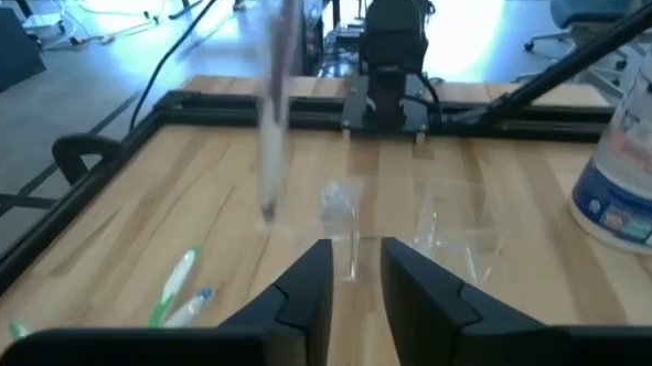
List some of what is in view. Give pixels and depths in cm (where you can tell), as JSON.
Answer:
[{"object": "white lidded container", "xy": [633, 149], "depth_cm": 30.5}, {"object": "plastic-wrapped toothbrush", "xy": [271, 115]}]

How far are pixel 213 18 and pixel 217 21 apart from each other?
0.496ft

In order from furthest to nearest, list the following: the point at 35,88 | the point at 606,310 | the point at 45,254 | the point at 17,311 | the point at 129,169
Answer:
the point at 35,88 > the point at 129,169 > the point at 45,254 > the point at 17,311 > the point at 606,310

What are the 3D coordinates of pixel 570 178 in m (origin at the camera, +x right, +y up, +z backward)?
(0.305, 0.006, -0.441)

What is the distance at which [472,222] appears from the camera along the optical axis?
1.294 feet

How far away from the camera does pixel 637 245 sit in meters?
0.34

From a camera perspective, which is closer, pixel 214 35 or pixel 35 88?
pixel 35 88

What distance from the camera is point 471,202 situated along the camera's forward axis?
1.369ft

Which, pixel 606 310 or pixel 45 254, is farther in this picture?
pixel 45 254

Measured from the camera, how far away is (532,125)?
50.4 centimetres

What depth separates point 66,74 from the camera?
2.92 metres

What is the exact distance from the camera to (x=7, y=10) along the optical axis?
2.73 meters

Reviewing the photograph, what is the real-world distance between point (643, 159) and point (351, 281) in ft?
0.90

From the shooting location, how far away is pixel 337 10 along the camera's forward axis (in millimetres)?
2767

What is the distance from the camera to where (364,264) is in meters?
0.36

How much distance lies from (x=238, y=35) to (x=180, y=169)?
325.4cm

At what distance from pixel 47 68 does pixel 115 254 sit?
11.646 ft

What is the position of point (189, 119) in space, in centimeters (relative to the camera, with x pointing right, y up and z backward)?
(-22.1, 10.3, -57.7)
